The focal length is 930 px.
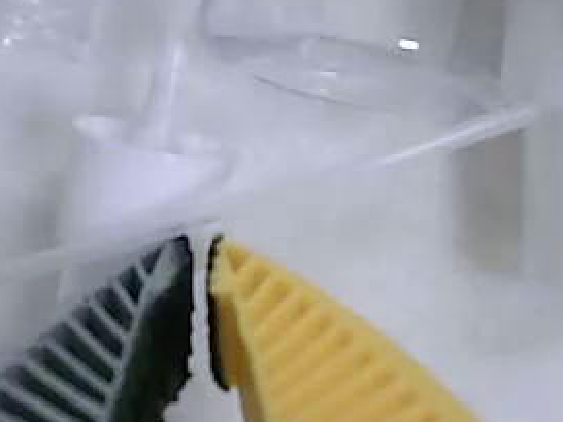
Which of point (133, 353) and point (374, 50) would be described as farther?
point (374, 50)

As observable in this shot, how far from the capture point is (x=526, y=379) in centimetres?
13.8

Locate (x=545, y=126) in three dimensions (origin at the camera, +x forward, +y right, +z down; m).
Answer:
(0.137, 0.038, -0.012)

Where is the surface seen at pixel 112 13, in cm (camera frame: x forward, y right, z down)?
(14.5, -2.7, -3.1)

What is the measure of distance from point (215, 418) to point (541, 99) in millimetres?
66

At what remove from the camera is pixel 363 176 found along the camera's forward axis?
141 mm

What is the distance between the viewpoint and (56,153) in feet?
0.472

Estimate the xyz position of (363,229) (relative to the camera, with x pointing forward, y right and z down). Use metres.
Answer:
(0.140, 0.012, 0.003)

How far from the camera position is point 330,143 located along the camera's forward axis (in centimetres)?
14.2

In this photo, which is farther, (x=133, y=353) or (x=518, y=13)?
(x=518, y=13)

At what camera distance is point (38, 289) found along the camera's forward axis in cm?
14.3

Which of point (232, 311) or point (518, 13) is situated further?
point (518, 13)

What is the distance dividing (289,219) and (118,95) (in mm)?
33

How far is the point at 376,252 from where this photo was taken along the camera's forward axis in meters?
0.140

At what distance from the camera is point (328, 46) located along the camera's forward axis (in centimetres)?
14.1

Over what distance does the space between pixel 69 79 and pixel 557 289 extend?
0.080 meters

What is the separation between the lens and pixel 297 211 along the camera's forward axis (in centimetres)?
14.1

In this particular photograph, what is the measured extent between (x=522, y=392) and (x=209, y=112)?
61mm

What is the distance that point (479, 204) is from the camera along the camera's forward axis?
139mm

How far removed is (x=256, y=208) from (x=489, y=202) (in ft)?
0.113

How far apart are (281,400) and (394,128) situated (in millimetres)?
53
